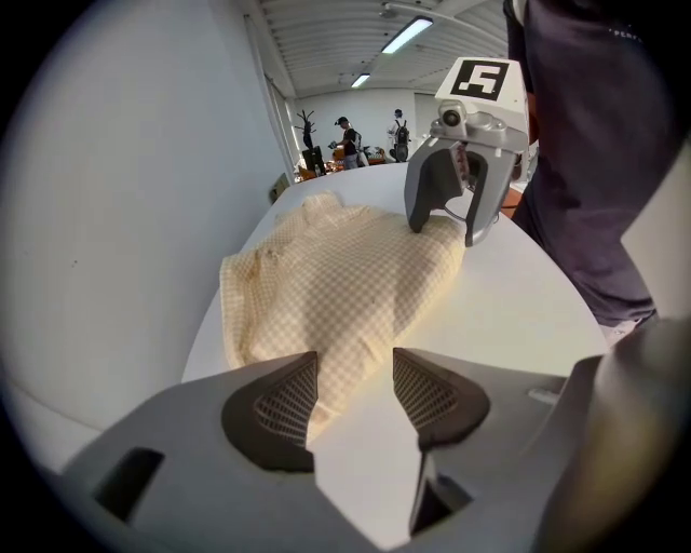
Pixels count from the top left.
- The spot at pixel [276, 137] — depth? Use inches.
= 45.6
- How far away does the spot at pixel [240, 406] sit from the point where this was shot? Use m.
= 0.042
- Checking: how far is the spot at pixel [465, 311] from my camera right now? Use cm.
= 15.1
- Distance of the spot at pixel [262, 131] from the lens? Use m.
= 0.838
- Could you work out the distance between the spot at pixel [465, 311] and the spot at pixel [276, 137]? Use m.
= 1.808
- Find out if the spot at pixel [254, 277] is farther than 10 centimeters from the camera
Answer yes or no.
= Yes
